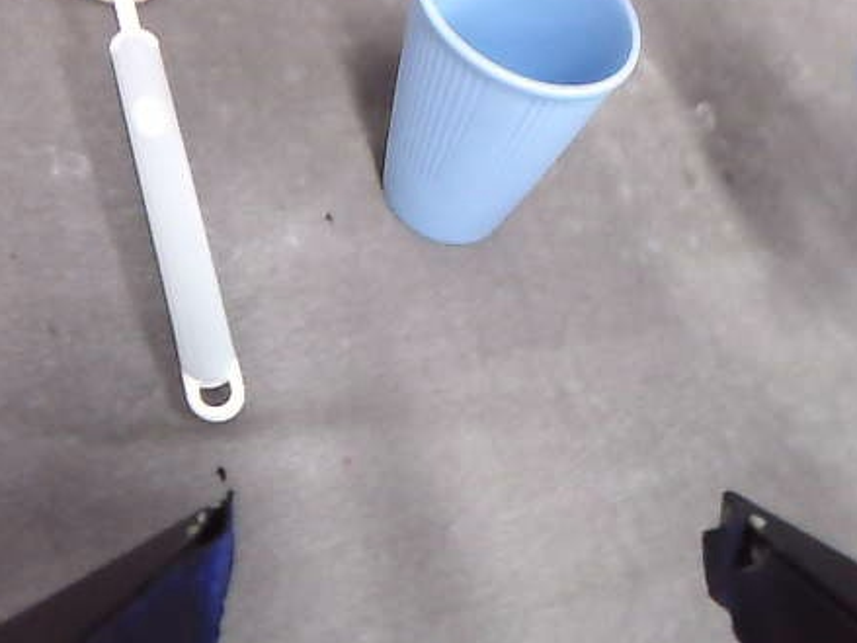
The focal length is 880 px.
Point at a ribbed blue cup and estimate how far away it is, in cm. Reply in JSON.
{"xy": [520, 32], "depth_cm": 35.4}
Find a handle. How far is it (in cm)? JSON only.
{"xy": [176, 223], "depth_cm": 32.1}
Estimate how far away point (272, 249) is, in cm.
35.1
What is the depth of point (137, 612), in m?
0.100
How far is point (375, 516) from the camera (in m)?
0.311
